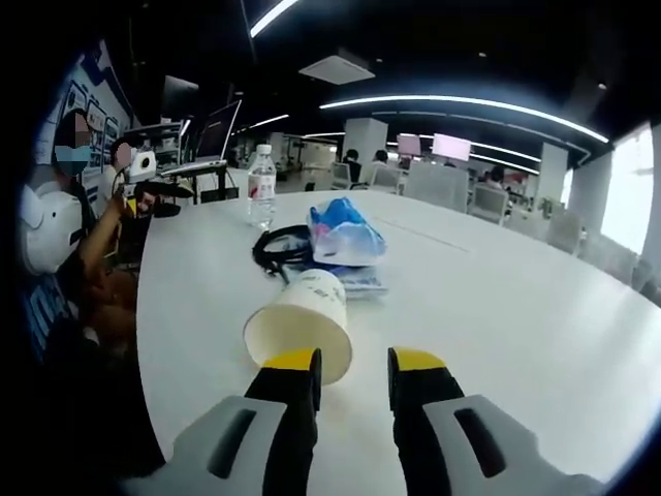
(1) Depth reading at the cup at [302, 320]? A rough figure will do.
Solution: ~12 centimetres
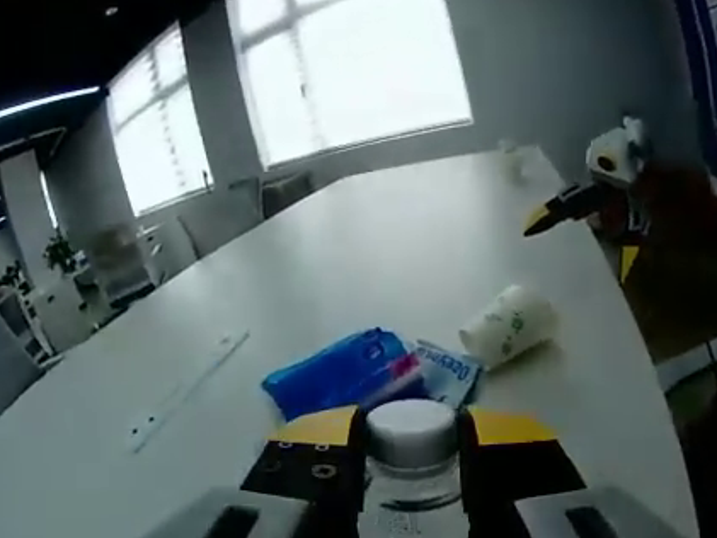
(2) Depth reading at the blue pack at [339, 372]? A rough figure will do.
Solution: ~31 centimetres
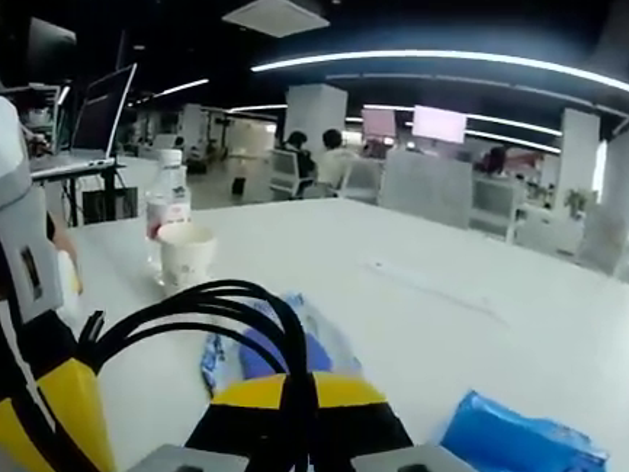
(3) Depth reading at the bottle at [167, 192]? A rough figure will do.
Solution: ~35 centimetres
